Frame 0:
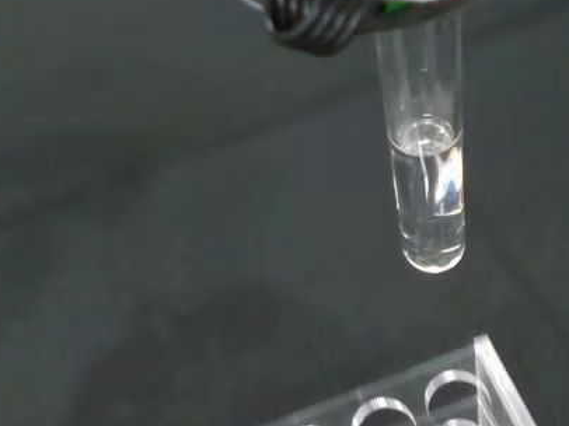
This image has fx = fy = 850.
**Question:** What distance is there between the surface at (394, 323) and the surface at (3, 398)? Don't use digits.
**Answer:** Eighteen centimetres.

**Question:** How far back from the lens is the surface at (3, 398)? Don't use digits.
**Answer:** Thirty-eight centimetres.

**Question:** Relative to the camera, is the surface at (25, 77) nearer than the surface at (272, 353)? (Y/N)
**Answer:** N.

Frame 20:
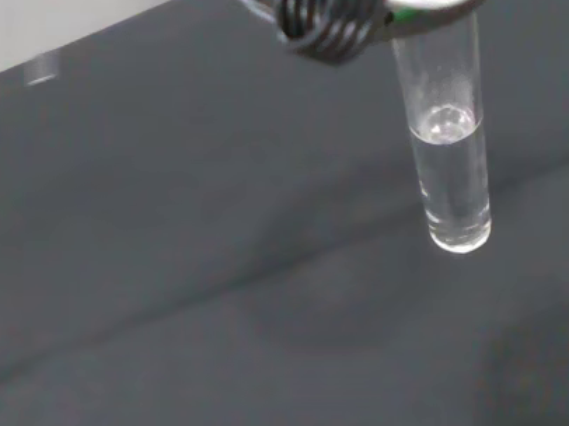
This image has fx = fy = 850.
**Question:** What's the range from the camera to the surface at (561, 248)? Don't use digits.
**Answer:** Forty-seven centimetres.

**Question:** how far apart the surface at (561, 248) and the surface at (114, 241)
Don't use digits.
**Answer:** Thirty centimetres.

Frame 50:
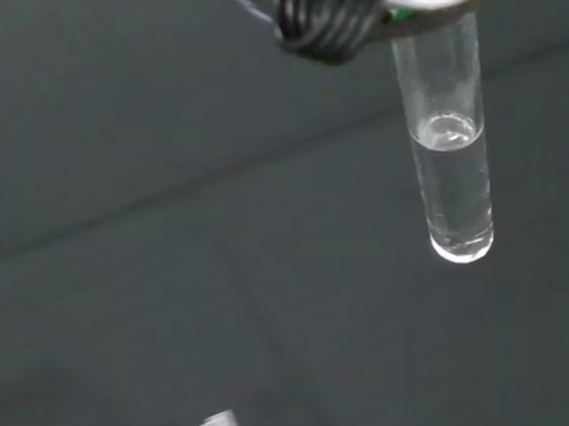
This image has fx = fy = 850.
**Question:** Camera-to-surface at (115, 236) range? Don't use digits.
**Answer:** Fifty-two centimetres.

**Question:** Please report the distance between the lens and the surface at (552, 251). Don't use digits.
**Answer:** Forty-eight centimetres.

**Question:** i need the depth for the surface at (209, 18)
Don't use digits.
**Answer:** Sixty-six centimetres.

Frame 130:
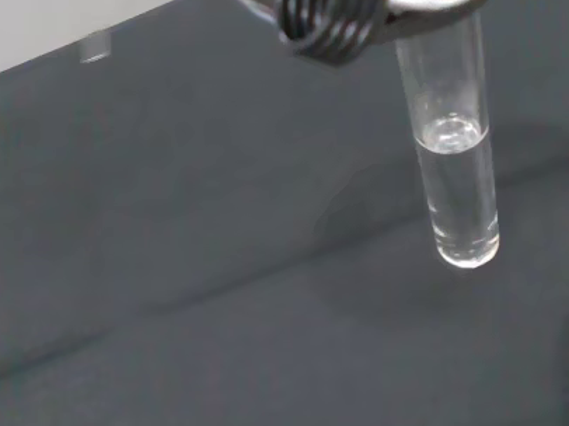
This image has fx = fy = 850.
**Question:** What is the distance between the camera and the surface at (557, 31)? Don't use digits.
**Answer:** Fifty-eight centimetres.

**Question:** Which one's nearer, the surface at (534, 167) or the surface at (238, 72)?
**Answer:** The surface at (534, 167).

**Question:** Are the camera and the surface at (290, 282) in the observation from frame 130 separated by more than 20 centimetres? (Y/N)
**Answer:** Y.

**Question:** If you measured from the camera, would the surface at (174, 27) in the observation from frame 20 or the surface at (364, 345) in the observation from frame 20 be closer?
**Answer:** The surface at (364, 345) in the observation from frame 20.

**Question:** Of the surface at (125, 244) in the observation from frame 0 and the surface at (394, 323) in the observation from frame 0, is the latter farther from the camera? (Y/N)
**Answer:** N.

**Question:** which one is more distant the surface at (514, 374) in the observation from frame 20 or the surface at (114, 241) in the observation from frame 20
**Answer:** The surface at (114, 241) in the observation from frame 20.

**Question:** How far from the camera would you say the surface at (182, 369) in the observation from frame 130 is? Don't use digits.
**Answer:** Fifty-one centimetres.

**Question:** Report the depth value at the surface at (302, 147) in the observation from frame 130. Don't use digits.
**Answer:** Sixty centimetres.

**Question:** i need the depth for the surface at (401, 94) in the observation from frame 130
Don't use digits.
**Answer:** Sixty centimetres.

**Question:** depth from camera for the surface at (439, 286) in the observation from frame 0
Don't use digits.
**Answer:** Thirty-seven centimetres.

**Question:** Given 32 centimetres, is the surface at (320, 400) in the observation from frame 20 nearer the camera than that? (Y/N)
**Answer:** N.

